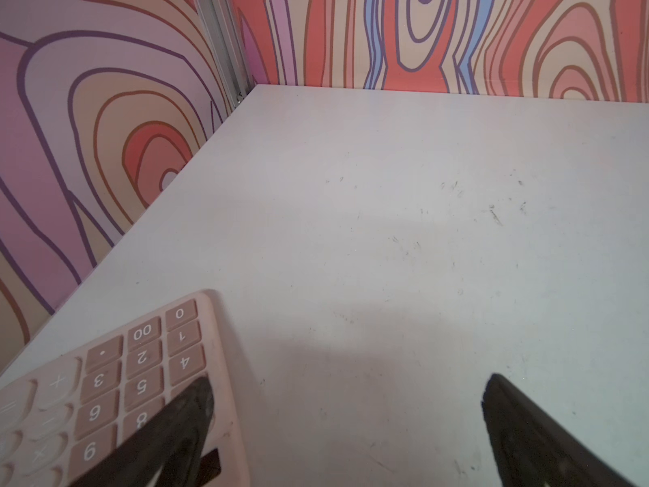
dist the surface at (422, 373) to the surface at (84, 58)?
Answer: Approx. 37.1 centimeters
Measure how much further back the surface at (84, 58) is relative to the surface at (422, 373).
Answer: Approx. 10.9 centimeters
Which object, the surface at (46, 248) or the surface at (246, 318), has more distance to the camera?
Answer: The surface at (46, 248)
Looking at this photo, what's the depth of the surface at (546, 397)?
Answer: Approx. 13.8 centimeters
From the surface at (46, 248), how far is the surface at (246, 318)?
Answer: Approx. 20.4 centimeters
